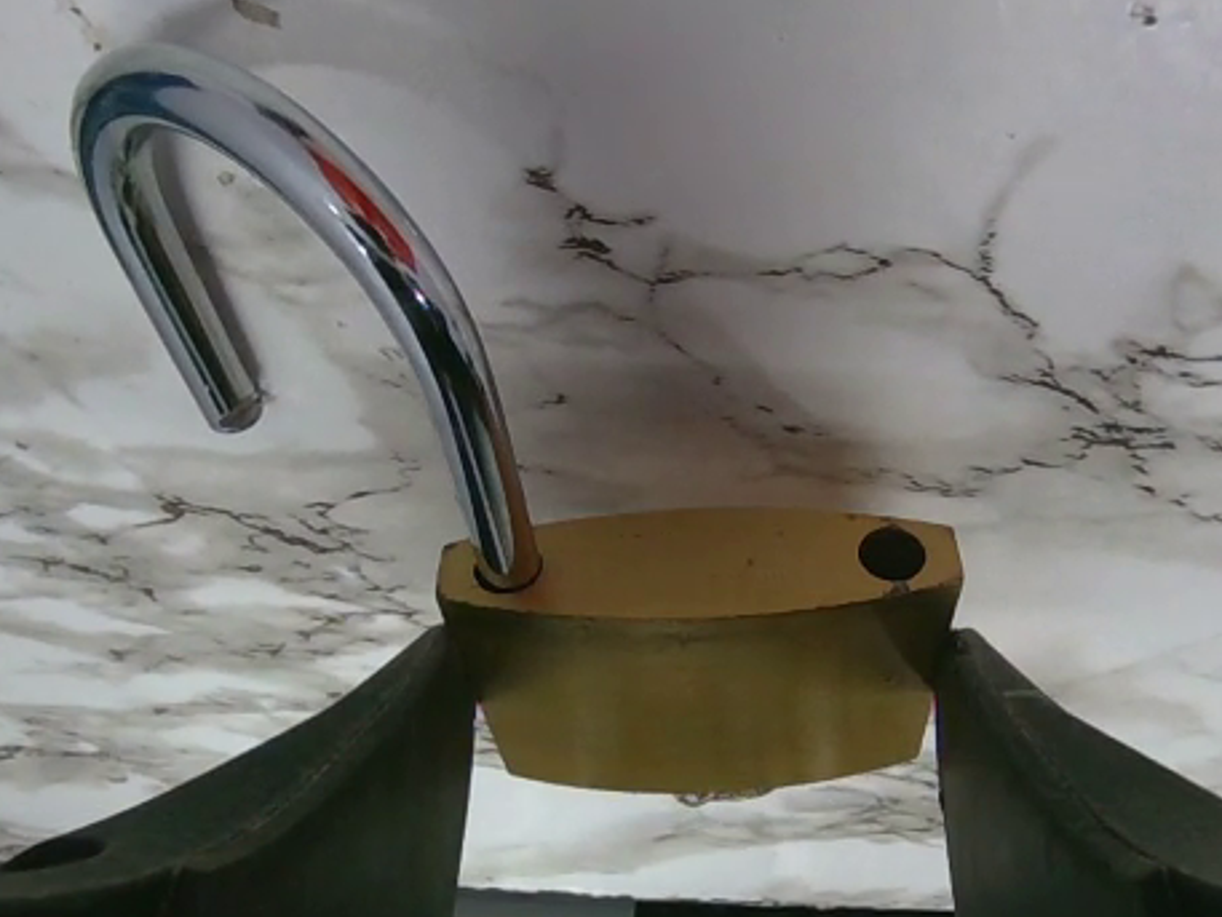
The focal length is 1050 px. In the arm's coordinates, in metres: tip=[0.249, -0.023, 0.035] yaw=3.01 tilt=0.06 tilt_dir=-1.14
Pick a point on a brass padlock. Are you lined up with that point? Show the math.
Brass padlock: at (701, 648)
Where the gripper would land: (713, 647)
Error right in the image ≈ 0.000 m
Error up in the image ≈ 0.016 m
Image right, in the arm's axes = (cos(yaw), sin(yaw)) = (cos(3.01), sin(3.01)) = (-0.991, 0.131)
Image up, in the arm's axes = (-sin(yaw), cos(yaw)) = (-0.131, -0.991)
Move = error right * image right + error up * image up = 0.000 * (-0.991, 0.131) + 0.016 * (-0.131, -0.991) = (-0.002, -0.016) m
Goal = tip + move = (0.249, -0.023) + (-0.002, -0.016) = (0.247, -0.039) m
Distance to move = sqrt((-0.002)^2 + (-0.016)^2) = 0.016 m
Lined up (within 0.02 m)? 0.016 < 0.02, so yes
